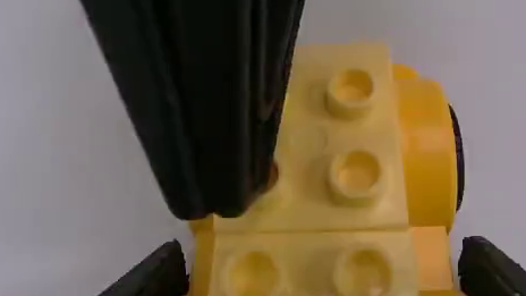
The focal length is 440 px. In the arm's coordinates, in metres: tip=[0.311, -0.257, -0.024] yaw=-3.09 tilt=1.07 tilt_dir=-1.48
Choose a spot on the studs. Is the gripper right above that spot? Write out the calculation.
Studs: pixel (356, 176)
Spot straight below the gripper: (324, 264)
Offset right in the image ≈ 0.007 m
Offset up in the image ≈ 0.005 m
Image right, in the arm's axes = (cos(yaw), sin(yaw)) = (cos(-3.09), sin(-3.09)) = (-0.999, -0.052)
Image up, in the arm's axes = (-sin(yaw), cos(yaw)) = (0.052, -0.999)
Move = offset right * image right + offset up * image up = 0.007 * (-0.999, -0.052) + 0.005 * (0.052, -0.999) = (-0.007, -0.005) m
Goal = tip + move = (0.311, -0.257) + (-0.007, -0.005) = (0.304, -0.262) m
Length of the move = sqrt((-0.007)^2 + (-0.005)^2) = 0.009 m
Lined up (within 0.02 m)? 0.009 < 0.02, so yes
